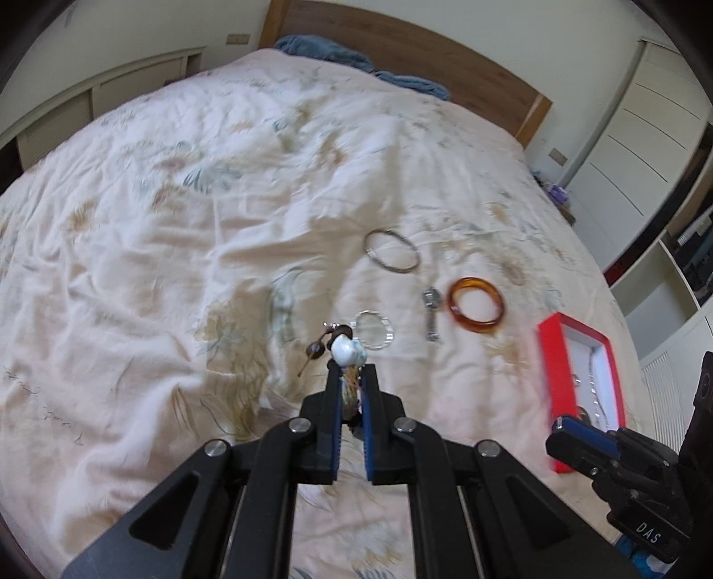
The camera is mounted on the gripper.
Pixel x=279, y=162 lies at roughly 0.355 metres from the camera.
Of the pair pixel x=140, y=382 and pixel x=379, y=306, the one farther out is pixel x=379, y=306.
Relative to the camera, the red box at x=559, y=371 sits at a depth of 0.252 metres.
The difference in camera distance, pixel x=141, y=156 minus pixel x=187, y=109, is -0.155 metres.
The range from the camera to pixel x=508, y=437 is 0.219 metres.
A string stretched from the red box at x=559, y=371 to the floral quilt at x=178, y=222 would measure 0.454 metres.
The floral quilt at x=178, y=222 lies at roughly 0.225 metres from the camera.
